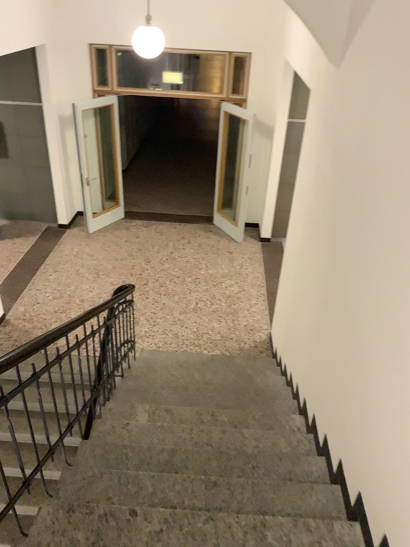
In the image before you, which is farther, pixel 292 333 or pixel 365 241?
pixel 292 333

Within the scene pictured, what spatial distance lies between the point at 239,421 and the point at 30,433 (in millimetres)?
1595

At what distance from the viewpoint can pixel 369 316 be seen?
2.24 m

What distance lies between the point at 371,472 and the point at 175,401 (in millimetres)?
1921

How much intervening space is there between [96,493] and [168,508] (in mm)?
400

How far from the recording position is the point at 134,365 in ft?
15.0

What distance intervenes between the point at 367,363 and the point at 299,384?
1.57 metres

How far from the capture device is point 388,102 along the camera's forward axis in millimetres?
2145

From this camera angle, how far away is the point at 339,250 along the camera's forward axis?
285cm

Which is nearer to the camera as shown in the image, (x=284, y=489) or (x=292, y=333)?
(x=284, y=489)

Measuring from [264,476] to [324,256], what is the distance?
1.49 metres

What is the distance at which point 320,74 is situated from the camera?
3594mm

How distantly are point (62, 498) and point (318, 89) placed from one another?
133 inches

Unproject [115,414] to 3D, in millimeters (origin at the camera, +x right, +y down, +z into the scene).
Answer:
(-664, 1098, 3406)

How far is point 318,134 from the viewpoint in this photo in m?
3.66

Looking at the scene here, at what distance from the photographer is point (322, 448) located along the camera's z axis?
2.94m

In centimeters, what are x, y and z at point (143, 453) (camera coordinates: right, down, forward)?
(-38, 114, 281)

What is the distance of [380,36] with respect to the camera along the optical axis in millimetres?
2367

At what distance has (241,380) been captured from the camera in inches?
169

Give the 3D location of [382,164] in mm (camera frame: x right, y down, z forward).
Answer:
(856, -495, 2189)
